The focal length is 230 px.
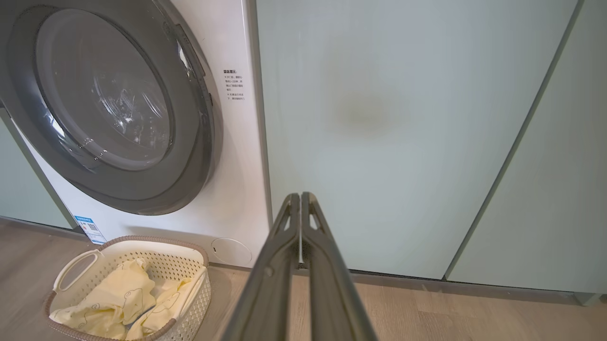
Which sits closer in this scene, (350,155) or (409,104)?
(409,104)

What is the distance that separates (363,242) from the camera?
522mm

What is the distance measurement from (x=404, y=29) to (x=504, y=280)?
1.979 ft

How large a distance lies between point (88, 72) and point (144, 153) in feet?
0.592

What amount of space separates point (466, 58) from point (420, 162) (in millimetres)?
168

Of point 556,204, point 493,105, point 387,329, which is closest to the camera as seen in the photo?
point 493,105

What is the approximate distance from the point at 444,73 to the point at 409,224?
0.294 meters

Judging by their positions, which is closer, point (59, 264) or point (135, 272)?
point (135, 272)

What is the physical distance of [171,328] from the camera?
39.9 cm

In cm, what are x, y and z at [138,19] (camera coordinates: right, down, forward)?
(-24.1, -22.4, 33.2)

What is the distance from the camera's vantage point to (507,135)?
0.356 meters

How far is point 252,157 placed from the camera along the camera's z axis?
444 millimetres

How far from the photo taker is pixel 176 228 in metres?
0.591

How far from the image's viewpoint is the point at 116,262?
570 mm

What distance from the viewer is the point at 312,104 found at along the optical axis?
37.5 centimetres

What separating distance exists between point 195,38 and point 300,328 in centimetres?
61.9

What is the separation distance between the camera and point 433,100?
1.134 feet

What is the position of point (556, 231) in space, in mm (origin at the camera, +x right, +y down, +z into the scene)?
(508, 121, 435)

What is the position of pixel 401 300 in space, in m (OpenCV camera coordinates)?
(0.260, 0.337, 0.596)

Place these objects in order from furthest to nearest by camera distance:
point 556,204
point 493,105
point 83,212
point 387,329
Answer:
point 83,212 → point 387,329 → point 556,204 → point 493,105

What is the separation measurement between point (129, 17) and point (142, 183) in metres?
0.309

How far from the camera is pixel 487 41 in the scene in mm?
297
